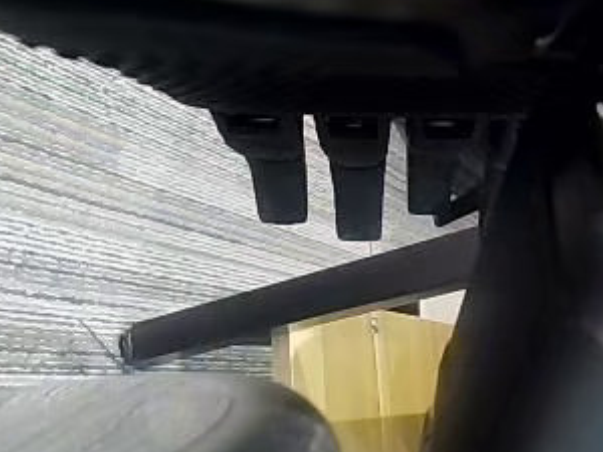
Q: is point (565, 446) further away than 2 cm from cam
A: Yes
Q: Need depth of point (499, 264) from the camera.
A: Around 7 cm
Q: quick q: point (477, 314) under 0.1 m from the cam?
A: Yes
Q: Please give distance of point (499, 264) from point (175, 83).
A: Around 4 cm
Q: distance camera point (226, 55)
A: Around 7 cm
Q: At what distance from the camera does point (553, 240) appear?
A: Around 6 cm
